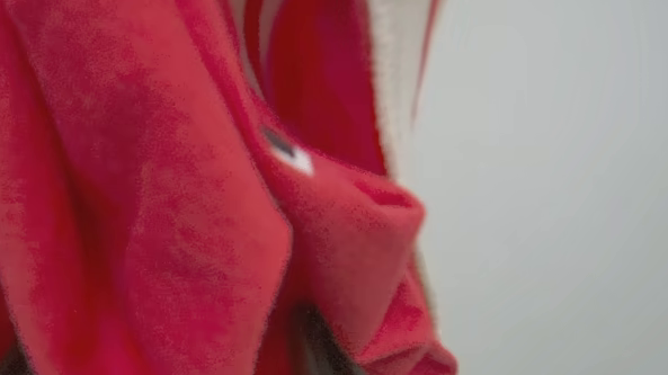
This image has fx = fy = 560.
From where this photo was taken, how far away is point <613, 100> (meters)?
0.48 m
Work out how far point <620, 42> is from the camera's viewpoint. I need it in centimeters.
47 cm
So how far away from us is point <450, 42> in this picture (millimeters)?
517 mm
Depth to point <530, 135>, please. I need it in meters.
0.51 m
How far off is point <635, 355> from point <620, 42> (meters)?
0.25 m
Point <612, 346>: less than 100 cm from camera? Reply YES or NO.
YES
